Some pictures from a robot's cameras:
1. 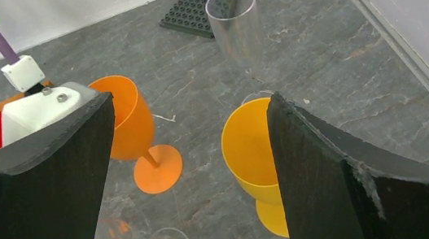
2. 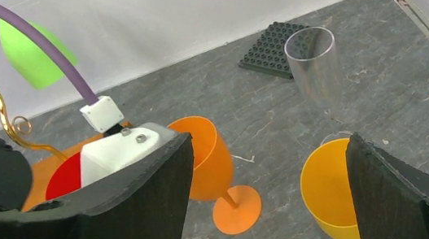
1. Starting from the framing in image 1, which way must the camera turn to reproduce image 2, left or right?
left
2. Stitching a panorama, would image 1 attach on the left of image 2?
no
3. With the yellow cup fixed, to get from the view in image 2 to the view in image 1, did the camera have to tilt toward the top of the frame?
no
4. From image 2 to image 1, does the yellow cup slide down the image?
no
